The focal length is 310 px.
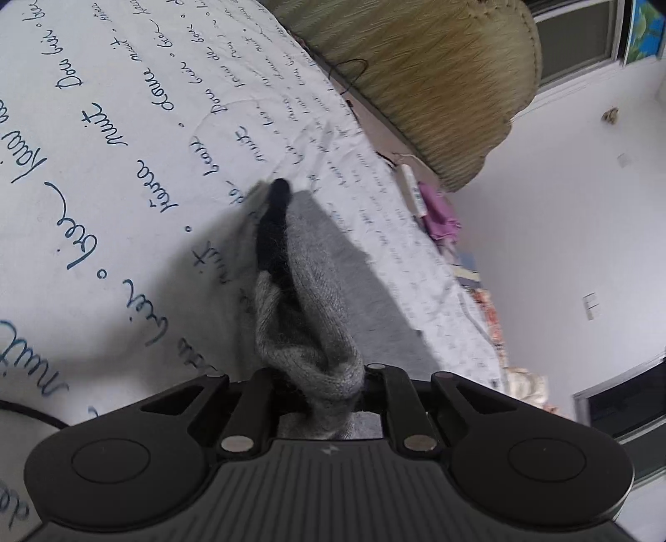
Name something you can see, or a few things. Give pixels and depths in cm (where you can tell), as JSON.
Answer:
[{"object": "bedsheet", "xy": [104, 167], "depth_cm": 14.1}, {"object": "grey sock", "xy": [308, 334]}]

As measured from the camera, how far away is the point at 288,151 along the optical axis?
0.325m

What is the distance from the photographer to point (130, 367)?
126 millimetres

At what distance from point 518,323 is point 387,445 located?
7.020 feet

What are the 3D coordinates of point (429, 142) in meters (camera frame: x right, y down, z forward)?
(0.480, -0.646, 1.339)

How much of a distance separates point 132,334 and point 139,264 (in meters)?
0.039

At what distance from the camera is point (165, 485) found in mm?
43

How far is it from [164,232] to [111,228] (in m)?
0.036

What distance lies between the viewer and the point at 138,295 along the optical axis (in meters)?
0.143

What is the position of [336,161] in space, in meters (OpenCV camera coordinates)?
(0.010, -0.163, 0.416)

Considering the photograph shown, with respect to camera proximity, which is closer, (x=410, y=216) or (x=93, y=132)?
(x=93, y=132)

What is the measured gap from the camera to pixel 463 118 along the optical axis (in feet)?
3.897

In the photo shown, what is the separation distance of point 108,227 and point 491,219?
216.1 cm

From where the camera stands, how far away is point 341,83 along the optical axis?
0.841 meters

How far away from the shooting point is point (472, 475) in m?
0.047

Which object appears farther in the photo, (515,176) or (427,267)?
(515,176)

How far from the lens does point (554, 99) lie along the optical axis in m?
1.152

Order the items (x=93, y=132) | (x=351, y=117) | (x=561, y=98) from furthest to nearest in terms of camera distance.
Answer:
(x=561, y=98), (x=351, y=117), (x=93, y=132)
